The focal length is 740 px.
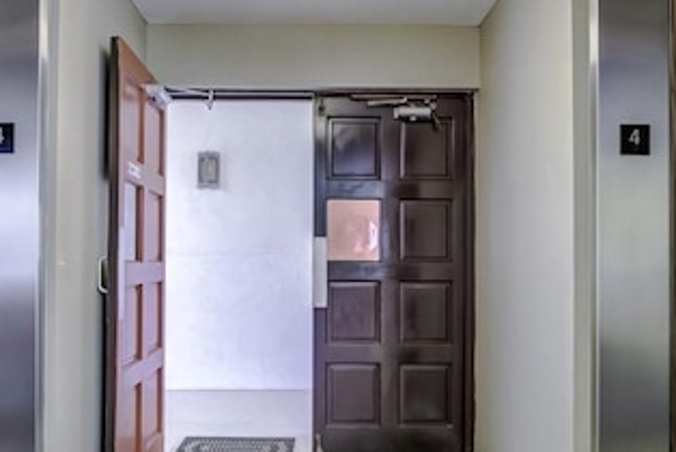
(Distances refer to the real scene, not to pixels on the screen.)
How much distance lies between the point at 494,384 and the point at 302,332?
301 cm

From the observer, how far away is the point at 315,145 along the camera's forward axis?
13.7 feet

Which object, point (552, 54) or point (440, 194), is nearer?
point (552, 54)

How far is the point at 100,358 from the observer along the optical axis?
10.0ft

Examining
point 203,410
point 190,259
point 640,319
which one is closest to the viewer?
point 640,319

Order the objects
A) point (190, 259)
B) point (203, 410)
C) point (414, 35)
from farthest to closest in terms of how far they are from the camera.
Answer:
point (190, 259)
point (203, 410)
point (414, 35)

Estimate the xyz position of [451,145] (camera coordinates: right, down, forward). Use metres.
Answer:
(0.64, -0.46, 4.20)

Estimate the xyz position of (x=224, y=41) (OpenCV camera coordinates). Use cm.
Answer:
(-62, -100, 402)

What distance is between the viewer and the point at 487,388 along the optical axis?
3.93 meters

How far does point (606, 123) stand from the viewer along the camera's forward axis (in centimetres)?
255

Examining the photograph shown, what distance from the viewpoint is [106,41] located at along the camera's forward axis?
315cm

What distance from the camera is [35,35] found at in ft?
8.03

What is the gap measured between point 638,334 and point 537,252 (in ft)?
2.01

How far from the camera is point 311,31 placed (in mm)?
4051

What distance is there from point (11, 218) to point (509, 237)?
7.14 feet

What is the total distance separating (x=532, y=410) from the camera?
3.09m

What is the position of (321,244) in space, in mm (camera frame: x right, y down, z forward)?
(-92, 103, 4151)

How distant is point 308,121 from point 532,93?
3.72 m

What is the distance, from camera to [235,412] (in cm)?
550

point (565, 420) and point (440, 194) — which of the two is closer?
point (565, 420)

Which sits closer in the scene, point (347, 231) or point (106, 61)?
point (106, 61)

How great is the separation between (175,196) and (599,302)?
4.72m

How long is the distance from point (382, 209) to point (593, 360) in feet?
6.06
